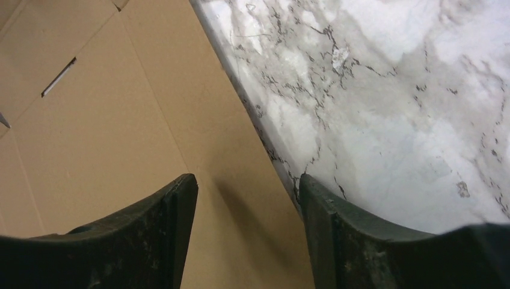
Does the cardboard @ x=139, y=120 show up to the left of the hand in the frame? yes
Along the horizontal axis, does the gripper sit right of the slit @ x=70, y=64? yes
vertically in the picture, does the cardboard @ x=139, y=120 go down or up to reach the slit @ x=70, y=64? up
Does pushing the gripper 3 cm ahead make its fingertips undershoot the cardboard @ x=139, y=120? yes
